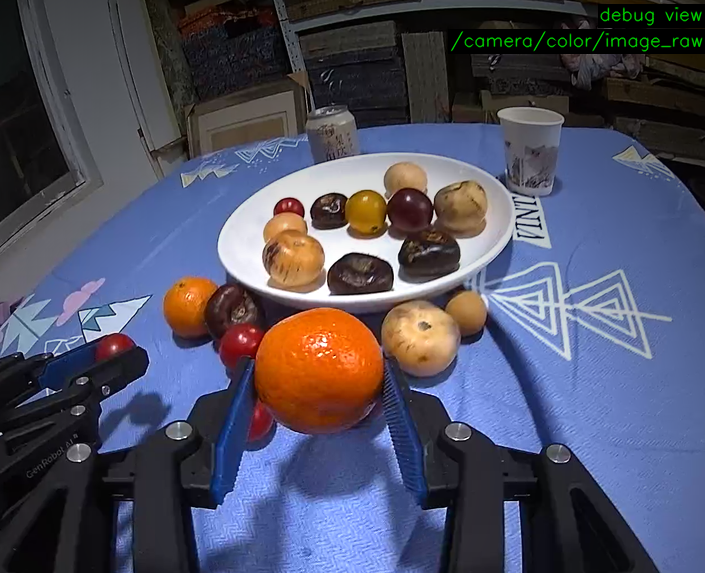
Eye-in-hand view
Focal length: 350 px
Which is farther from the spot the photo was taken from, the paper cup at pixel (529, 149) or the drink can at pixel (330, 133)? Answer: The drink can is further.
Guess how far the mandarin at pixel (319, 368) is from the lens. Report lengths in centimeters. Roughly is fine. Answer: Roughly 10 cm from the viewpoint.
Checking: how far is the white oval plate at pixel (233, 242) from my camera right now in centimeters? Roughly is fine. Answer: It's about 29 cm away.
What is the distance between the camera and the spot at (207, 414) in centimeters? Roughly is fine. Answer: It's roughly 8 cm from the lens.
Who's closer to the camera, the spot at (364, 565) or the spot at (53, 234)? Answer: the spot at (364, 565)
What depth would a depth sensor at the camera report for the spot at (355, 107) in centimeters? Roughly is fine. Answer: It's about 129 cm away.
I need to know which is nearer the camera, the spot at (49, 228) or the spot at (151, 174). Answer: The spot at (49, 228) is in front.
